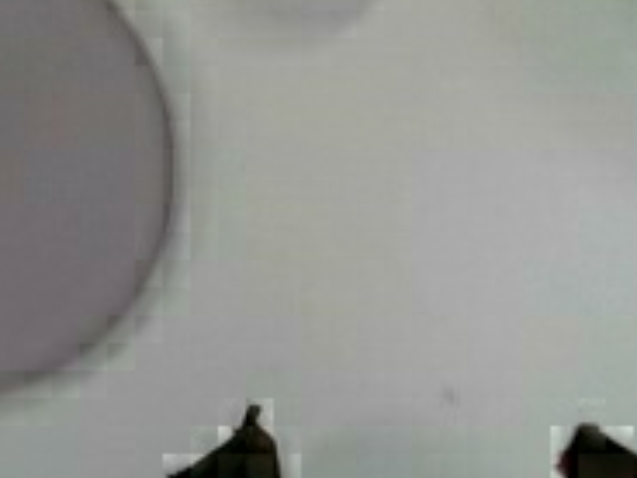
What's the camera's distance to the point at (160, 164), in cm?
54 centimetres.
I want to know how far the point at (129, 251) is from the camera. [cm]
53 centimetres.
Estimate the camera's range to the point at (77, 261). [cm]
53 centimetres.
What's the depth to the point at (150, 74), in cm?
54 centimetres.
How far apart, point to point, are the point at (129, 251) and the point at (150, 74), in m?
0.09 metres.
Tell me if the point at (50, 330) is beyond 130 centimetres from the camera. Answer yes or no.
No.
